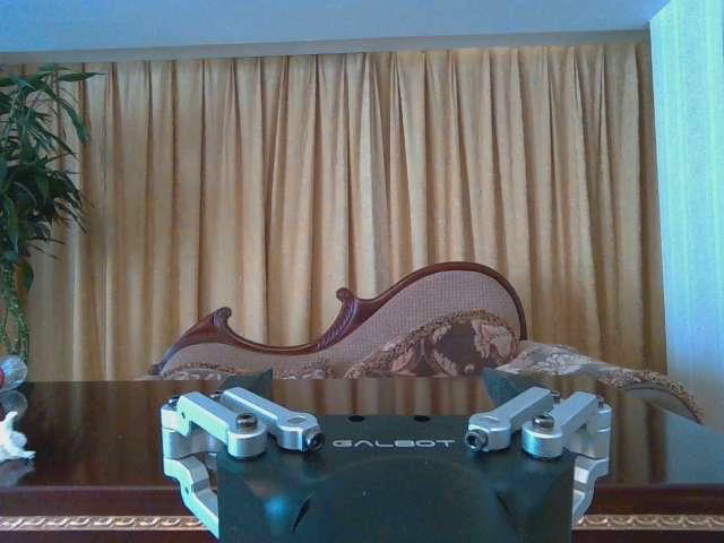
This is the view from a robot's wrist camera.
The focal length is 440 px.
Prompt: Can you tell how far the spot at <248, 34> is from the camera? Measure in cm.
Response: 226.4 cm or so.

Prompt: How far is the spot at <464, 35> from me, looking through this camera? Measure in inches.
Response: Close to 96.5 in.

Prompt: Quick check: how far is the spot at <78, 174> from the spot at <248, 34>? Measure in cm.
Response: 131.0 cm or so.

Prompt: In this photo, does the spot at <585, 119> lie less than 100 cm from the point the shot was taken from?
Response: nope

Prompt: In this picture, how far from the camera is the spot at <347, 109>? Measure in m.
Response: Estimated at 2.585 m.

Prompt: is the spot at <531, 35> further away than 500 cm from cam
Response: nope

